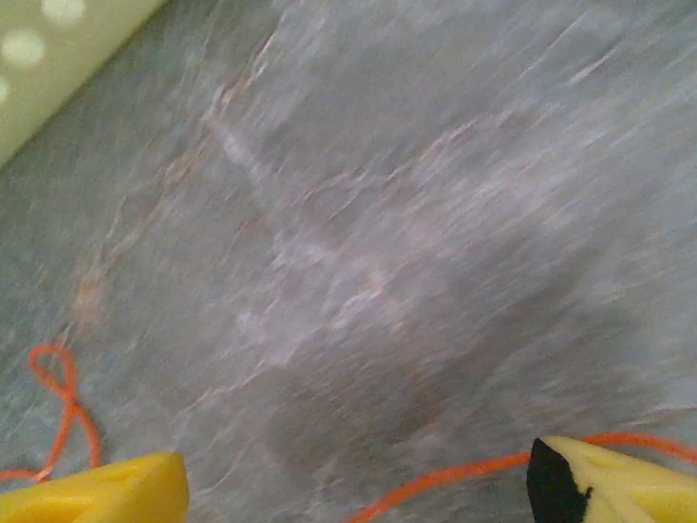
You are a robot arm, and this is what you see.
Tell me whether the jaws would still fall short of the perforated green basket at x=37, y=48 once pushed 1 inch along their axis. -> yes
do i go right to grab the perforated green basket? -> no
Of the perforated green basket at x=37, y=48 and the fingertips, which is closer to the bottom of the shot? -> the fingertips
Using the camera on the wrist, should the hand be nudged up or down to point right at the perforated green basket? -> up
